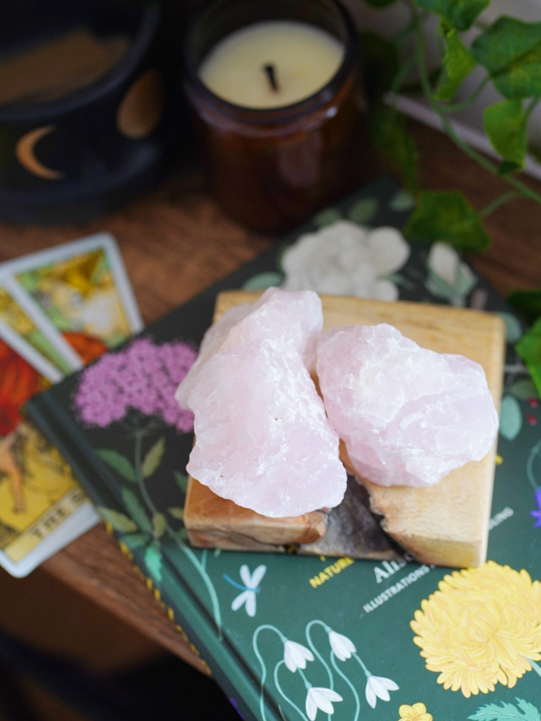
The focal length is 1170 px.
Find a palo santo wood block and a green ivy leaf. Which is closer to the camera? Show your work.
Palo santo wood block: at (396, 507), depth ≈ 42.4 cm
Green ivy leaf: at (447, 221), depth ≈ 48.7 cm
Compare the depths: 42.4 < 48.7
Closer: palo santo wood block
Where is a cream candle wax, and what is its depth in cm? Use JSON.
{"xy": [272, 63], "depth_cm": 50.0}
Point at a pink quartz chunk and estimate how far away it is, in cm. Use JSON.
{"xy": [403, 405], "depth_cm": 39.7}
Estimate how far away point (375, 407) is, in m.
0.393
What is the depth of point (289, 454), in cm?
38.9
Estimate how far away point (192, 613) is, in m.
0.439
